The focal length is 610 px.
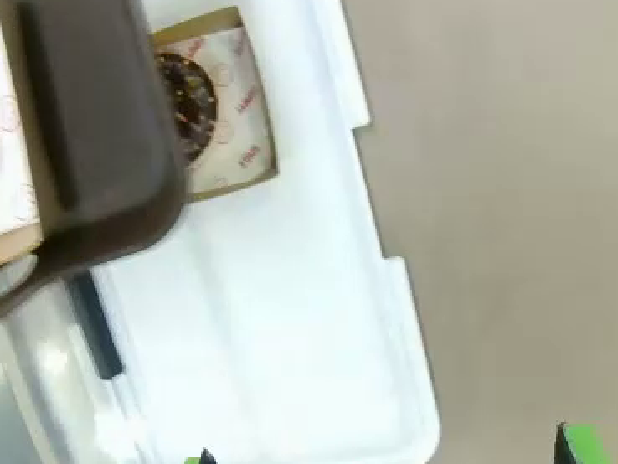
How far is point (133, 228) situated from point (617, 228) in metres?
0.348

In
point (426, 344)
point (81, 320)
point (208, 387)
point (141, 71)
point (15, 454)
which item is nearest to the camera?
point (141, 71)

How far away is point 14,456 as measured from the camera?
1.860 meters

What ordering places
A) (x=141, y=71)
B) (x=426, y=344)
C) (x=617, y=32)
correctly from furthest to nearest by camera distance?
(x=426, y=344)
(x=617, y=32)
(x=141, y=71)

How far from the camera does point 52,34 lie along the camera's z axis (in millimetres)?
259

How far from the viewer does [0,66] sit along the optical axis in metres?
0.244

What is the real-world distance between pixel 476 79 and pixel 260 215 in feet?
0.634

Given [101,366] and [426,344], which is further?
[426,344]

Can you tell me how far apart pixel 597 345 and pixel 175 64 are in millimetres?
393

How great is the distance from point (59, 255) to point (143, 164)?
0.059m

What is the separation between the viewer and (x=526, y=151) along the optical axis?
423 mm

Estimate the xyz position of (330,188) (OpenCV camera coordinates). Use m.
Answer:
(0.016, -0.033, 0.454)

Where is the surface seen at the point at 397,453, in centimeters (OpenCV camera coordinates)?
(7.3, 18.1, 47.3)

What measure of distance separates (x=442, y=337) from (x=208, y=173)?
0.730 ft

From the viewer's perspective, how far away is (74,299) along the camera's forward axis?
0.298 metres

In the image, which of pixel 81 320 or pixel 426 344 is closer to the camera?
pixel 81 320

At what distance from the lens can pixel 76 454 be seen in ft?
1.809

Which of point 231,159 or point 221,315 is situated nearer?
point 231,159

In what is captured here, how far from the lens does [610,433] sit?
17.59 inches

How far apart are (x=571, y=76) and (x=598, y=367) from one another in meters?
0.229

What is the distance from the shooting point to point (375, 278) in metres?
0.456

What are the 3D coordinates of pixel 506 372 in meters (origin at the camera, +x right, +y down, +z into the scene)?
(0.158, 0.111, 0.459)

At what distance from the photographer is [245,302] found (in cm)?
48.9
